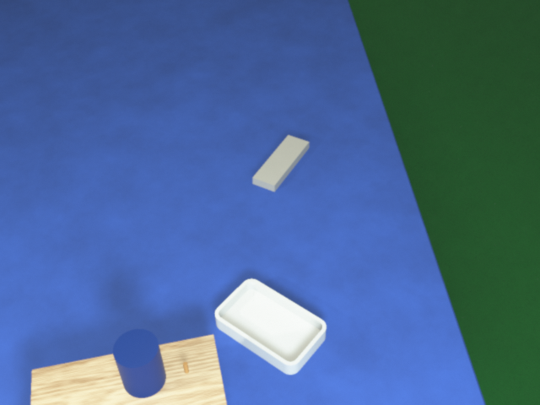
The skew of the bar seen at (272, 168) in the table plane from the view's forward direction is 30°.
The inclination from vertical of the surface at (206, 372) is 90°.
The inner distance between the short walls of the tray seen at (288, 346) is 9.6 cm.
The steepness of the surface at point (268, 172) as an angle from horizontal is 0°.
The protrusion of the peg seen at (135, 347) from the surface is 4.9 cm.
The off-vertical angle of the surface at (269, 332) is 90°.
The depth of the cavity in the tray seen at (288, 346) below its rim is 1.3 cm.
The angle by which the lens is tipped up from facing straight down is 45°.
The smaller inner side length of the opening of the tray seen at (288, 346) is 5.6 cm.
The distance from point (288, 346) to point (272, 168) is 25.7 cm.
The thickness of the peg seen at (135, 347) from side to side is 3.8 cm.
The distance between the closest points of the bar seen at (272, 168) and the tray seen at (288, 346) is 15.1 cm.
